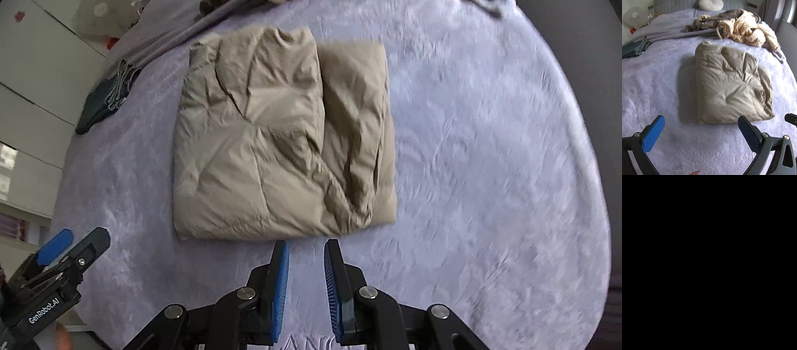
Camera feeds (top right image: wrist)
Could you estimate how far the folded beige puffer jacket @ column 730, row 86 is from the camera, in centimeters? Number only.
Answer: 25.7
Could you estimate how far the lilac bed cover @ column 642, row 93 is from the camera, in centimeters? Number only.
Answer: 32.8
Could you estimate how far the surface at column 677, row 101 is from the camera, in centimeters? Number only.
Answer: 33.5
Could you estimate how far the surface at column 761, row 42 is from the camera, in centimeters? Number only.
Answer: 52.6
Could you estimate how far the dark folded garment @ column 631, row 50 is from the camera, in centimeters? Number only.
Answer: 44.4
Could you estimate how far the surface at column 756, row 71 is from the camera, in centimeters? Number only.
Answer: 29.5
